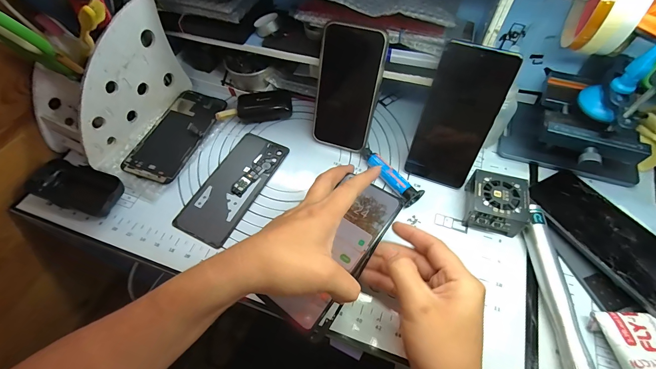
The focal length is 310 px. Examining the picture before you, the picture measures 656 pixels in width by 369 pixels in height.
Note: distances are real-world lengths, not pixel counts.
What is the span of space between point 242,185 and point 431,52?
0.27 m

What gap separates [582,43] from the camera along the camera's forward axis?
29.4 cm

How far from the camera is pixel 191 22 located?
0.41 metres

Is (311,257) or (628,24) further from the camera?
(628,24)

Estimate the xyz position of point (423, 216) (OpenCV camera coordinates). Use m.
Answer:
(0.112, 0.037, 0.366)

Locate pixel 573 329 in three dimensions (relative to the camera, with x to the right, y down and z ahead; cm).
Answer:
(22.1, 13.0, 28.1)

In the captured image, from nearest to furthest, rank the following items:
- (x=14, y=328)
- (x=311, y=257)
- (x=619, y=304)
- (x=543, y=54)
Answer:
(x=311, y=257) → (x=619, y=304) → (x=543, y=54) → (x=14, y=328)

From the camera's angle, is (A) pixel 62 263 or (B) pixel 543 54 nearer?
(B) pixel 543 54

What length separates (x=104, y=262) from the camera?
1.689 feet

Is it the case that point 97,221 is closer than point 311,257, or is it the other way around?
point 311,257

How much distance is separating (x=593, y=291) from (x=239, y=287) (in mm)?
346

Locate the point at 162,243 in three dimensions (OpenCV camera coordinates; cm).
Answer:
(-18.9, 6.7, 35.6)

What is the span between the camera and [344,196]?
0.28 metres

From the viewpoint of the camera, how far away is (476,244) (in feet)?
1.14

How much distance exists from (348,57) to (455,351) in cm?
41.0

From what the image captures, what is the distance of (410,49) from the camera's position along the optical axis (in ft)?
1.14

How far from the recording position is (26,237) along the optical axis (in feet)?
1.33

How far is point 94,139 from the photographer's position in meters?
0.38

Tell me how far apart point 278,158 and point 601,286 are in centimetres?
38.3

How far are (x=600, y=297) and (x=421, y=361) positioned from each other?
22.3 centimetres

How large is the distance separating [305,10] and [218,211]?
0.26m

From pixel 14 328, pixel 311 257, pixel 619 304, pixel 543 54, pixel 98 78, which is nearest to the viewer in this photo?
pixel 311 257

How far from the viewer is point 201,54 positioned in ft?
1.67
